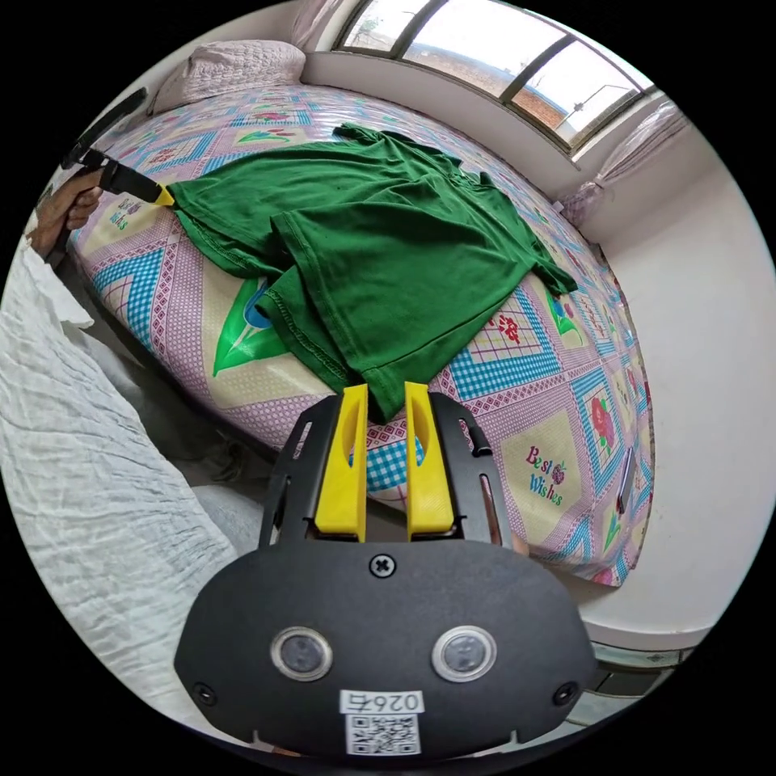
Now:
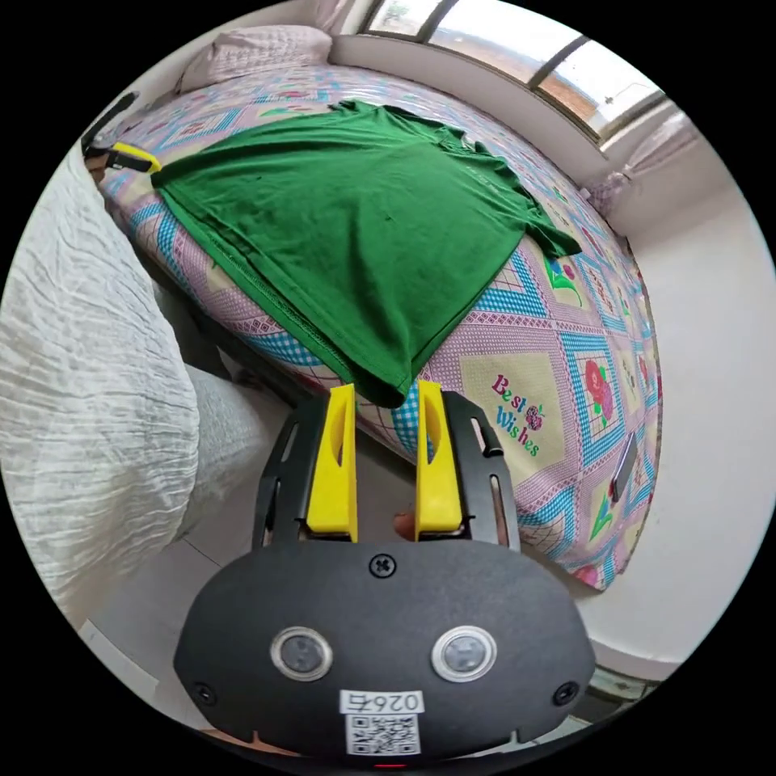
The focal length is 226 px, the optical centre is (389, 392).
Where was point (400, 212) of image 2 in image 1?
[426, 279]
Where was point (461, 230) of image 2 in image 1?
[484, 293]
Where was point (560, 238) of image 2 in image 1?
[561, 277]
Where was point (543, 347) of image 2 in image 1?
[561, 404]
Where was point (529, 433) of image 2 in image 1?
[554, 488]
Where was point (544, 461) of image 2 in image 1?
[566, 506]
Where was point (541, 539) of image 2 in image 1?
[565, 564]
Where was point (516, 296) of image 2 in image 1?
[537, 358]
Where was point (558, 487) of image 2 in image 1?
[576, 522]
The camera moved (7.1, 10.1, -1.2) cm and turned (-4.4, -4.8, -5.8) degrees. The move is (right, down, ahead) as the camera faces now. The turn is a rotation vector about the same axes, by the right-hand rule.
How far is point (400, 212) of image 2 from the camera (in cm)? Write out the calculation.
In image 1: (426, 279)
Lens distortion: too large to triangulate
Estimated depth ≈ 27.1 cm
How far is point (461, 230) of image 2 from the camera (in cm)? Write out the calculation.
In image 1: (484, 293)
Lens distortion: too large to triangulate
Estimated depth ≈ 29.9 cm
